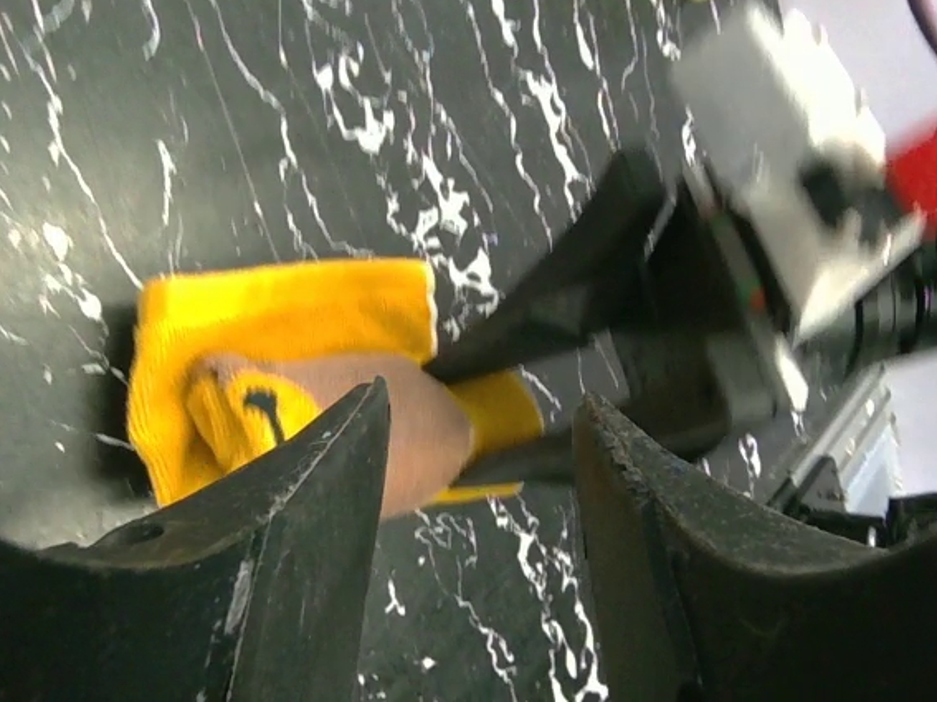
Forward distance along the tool axis, fingertips to the towel at (263, 337) (cm)? A rough figure will do. Format: JSON
Answer:
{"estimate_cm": 7}
How far left or right of the fingertips is the towel at (263, 337) (cm)? A rough figure will do. Format: JSON Positive means right.
Answer:
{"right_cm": -7}
